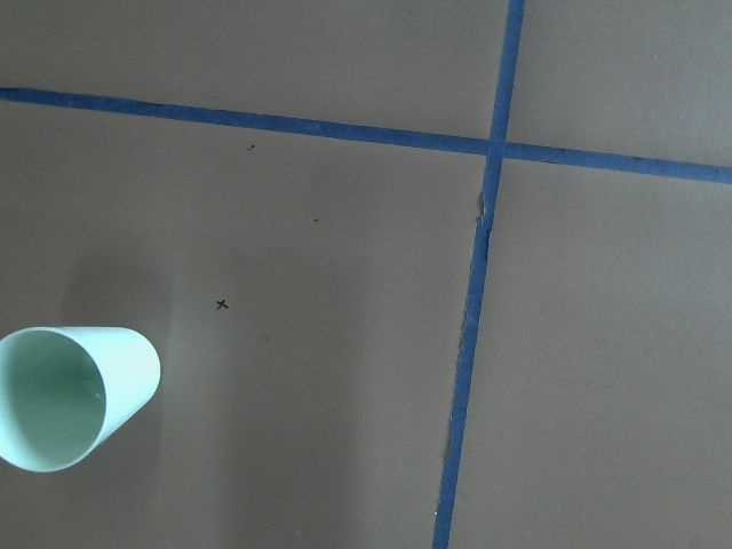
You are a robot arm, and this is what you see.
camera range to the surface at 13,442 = 292 millimeters
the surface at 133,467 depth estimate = 360 millimeters
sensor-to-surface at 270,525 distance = 355 millimeters
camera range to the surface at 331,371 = 351 millimeters
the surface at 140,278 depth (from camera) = 357 millimeters
